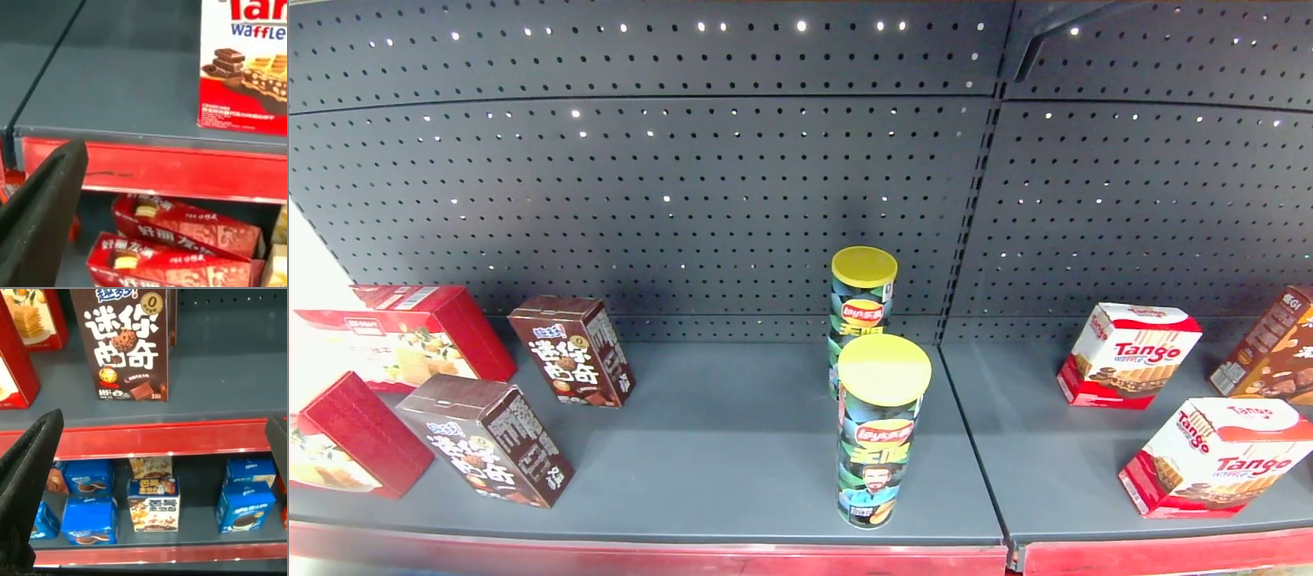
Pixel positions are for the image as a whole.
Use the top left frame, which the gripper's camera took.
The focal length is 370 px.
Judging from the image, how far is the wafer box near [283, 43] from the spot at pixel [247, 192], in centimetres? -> The distance is about 12.4cm.
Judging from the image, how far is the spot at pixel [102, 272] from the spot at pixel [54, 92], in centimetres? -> The distance is about 33.4cm.
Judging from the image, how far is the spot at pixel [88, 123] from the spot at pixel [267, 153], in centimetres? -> The distance is about 14.9cm.
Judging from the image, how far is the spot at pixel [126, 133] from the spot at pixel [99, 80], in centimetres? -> The distance is about 7.7cm.
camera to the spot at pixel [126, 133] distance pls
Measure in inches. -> It's 12.2in away.
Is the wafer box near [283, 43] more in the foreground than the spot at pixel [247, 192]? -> Yes.
